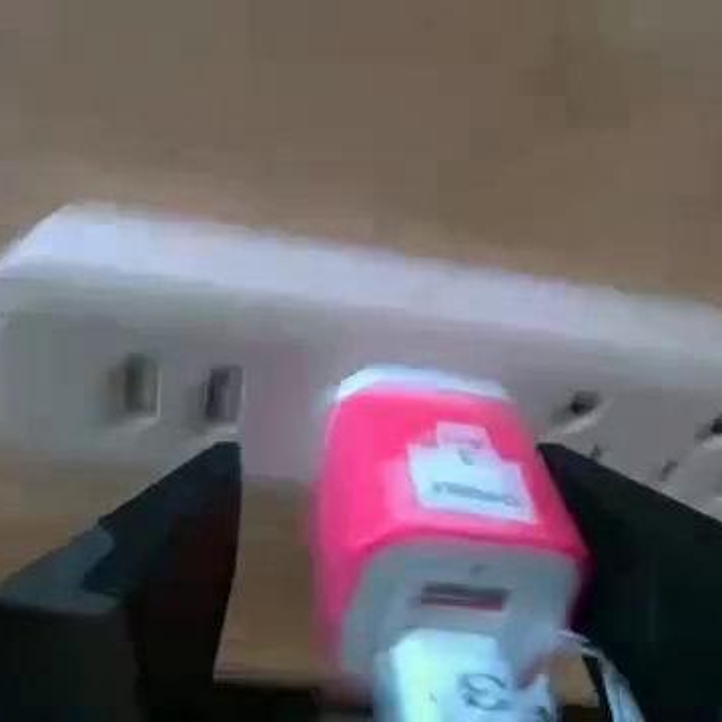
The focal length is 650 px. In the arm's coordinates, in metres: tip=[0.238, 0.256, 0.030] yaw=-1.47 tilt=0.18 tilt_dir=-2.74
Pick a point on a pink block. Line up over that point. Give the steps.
Pink block: pixel (446, 526)
Where the gripper would land: (405, 474)
Gap right in the image: about -0.001 m
Gap up in the image: about 0.019 m (measured parallel to the ground, though from here the point appears below the landing spot)
Image right, in the arm's axes = (cos(yaw), sin(yaw)) = (cos(-1.47), sin(-1.47)) = (0.101, -0.995)
Image up, in the arm's axes = (-sin(yaw), cos(yaw)) = (0.995, 0.101)
Move = gap right * image right + gap up * image up = -0.001 * (0.101, -0.995) + 0.019 * (0.995, 0.101) = (0.019, 0.003) m
Target = tip + move = (0.238, 0.256) + (0.019, 0.003) = (0.257, 0.259) m
Length of the move = sqrt(0.019^2 + 0.003^2) = 0.019 m
Lined up before moving (within 0.02 m)? 0.019 < 0.02, so yes
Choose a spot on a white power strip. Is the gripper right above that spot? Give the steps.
White power strip: pixel (101, 329)
Where the gripper would land: (405, 474)
Gap right in the image: about -0.048 m
Gap up in the image: about 0.025 m
Image right, in the arm's axes = (cos(yaw), sin(yaw)) = (cos(-1.47), sin(-1.47)) = (0.101, -0.995)
Image up, in the arm's axes = (-sin(yaw), cos(yaw)) = (0.995, 0.101)
Move = gap right * image right + gap up * image up = -0.048 * (0.101, -0.995) + 0.025 * (0.995, 0.101) = (0.020, 0.050) m
Target = tip + move = (0.238, 0.256) + (0.020, 0.050) = (0.258, 0.306) m
Length of the move = sqrt(0.020^2 + 0.050^2) = 0.054 m
Lined up (within 0.02 m)? 0.054 >= 0.02, so no
